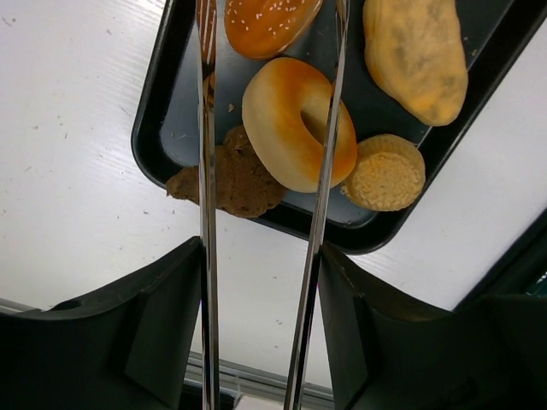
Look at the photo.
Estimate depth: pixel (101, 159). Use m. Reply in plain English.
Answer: Seen from the camera, pixel (101, 159) lies at a depth of 0.286 m.
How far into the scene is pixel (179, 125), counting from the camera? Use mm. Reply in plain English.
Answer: Relative to the camera, pixel (179, 125) sits at a depth of 275 mm.
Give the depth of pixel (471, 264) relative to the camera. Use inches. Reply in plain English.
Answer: The estimated depth of pixel (471, 264) from the camera is 13.9 in.
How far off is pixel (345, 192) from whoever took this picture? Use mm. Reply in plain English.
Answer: The distance from the camera to pixel (345, 192) is 282 mm.
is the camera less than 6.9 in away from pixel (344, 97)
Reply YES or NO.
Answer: NO
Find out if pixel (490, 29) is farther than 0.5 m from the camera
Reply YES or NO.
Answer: NO
